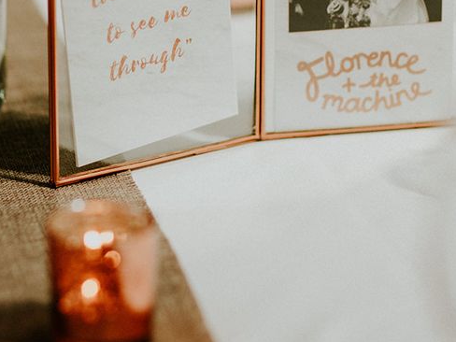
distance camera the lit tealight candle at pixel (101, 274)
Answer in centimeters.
52.3 centimeters
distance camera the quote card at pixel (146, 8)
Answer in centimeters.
63.1 centimeters
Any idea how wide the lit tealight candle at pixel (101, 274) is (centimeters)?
5.6 centimeters
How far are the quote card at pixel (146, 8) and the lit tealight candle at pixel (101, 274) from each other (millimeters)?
154 millimeters
